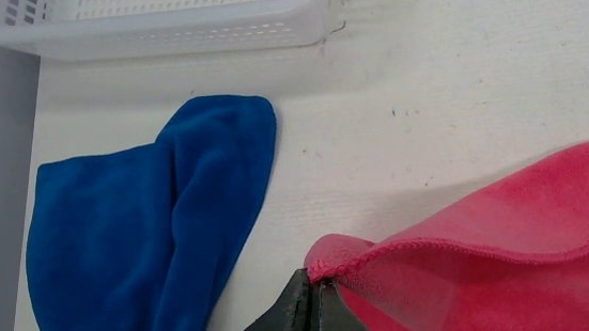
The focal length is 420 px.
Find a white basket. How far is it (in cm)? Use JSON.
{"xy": [65, 2], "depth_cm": 41.8}
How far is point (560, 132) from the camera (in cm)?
29.9
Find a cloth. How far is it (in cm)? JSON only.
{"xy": [544, 271], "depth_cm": 27.4}
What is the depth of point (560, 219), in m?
0.277
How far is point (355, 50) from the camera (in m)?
0.344
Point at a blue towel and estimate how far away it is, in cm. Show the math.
Position in the image: (141, 229)
Endpoints: (30, 229), (250, 229)
Size in pixels = 250 − 30 = 220 px
Physical size ≈ 16.5 cm
Distance = focal length × physical size ÷ size in pixels = 420 × 16.5 ÷ 220 = 31.5 cm
